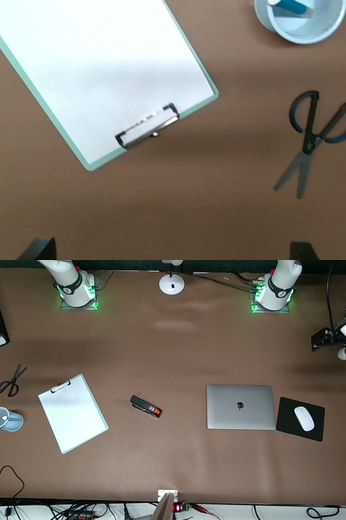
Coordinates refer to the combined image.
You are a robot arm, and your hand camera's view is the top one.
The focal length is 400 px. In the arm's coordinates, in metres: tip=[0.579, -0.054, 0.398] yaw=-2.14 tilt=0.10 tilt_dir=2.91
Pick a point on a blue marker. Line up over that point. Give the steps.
Blue marker: pixel (287, 2)
Going straight down, the gripper lands at: (182, 90)
Offset right in the picture ≈ 0.123 m
Offset up in the picture ≈ 0.113 m
Picture right, in the arm's axes = (cos(yaw), sin(yaw)) = (cos(-2.14), sin(-2.14)) = (-0.539, -0.842)
Picture up, in the arm's axes = (-sin(yaw), cos(yaw)) = (0.842, -0.539)
Move = offset right × picture right + offset up × picture up = 0.123 × (-0.539, -0.842) + 0.113 × (0.842, -0.539) = (0.029, -0.164) m
Goal = tip + move = (0.579, -0.054) + (0.029, -0.164) = (0.608, -0.218) m
Length of the move = √(0.029² + (-0.164)²) = 0.167 m
Lined up before moving (within 0.02 m)? 0.167 ≥ 0.02, so no
